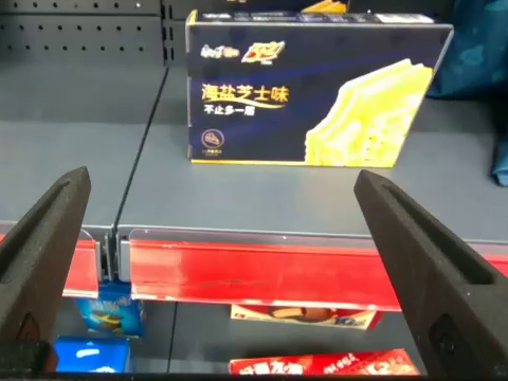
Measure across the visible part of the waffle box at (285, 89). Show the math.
Physical span ≈ 16.3 cm
Edge pixels: (189, 88), (426, 91)
Apparent span = √((426 - 189)² + (91 - 88)²) = 237 px
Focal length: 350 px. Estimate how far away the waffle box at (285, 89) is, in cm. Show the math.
Distance = focal length × physical span / apparent span = 350 × 16.3 / 237 = 24.1 cm
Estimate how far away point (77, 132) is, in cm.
32.1
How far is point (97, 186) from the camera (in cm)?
26.1
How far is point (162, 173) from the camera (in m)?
0.274
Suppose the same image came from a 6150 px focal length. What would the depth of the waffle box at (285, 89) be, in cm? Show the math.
Distance = focal length × physical span / apparent span = 6150 × 16.3 / 237 = 423.0 cm
